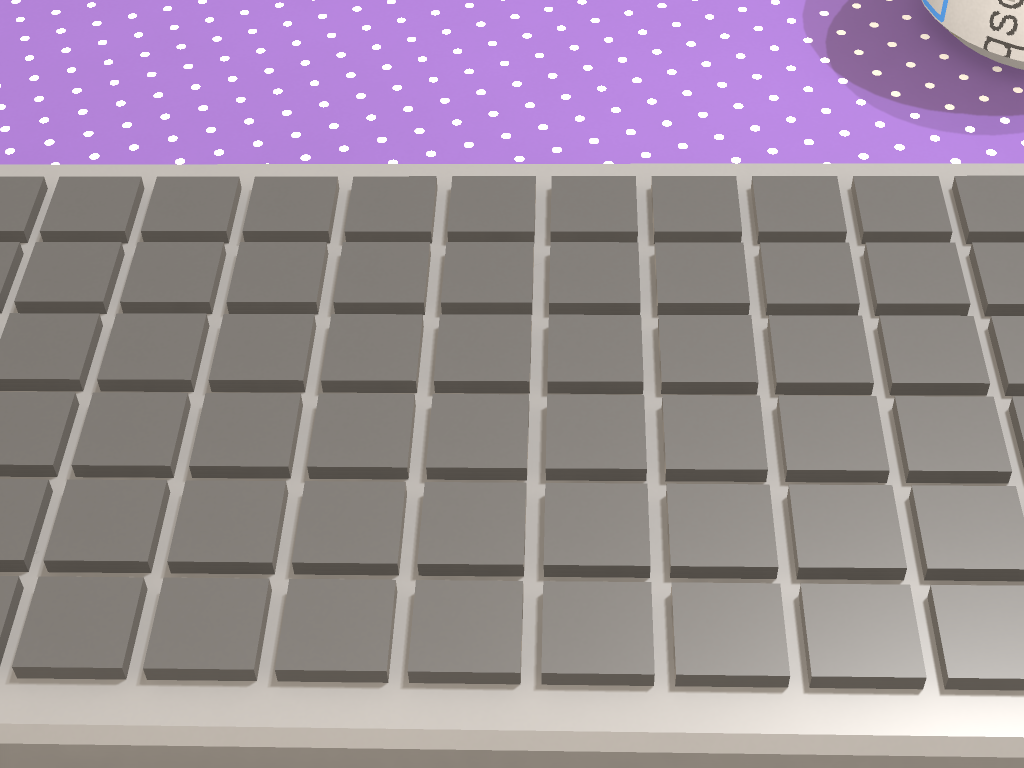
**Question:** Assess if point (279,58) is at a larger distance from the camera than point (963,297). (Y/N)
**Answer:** Y

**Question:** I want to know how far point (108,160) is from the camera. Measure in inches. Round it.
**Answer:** roughly 13 inches

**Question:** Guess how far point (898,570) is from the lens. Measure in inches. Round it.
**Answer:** roughly 9 inches

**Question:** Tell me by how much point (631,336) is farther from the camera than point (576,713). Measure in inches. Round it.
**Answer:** roughly 2 inches

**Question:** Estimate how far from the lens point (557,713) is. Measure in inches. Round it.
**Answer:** roughly 9 inches

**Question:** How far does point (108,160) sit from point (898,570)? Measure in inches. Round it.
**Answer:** roughly 7 inches

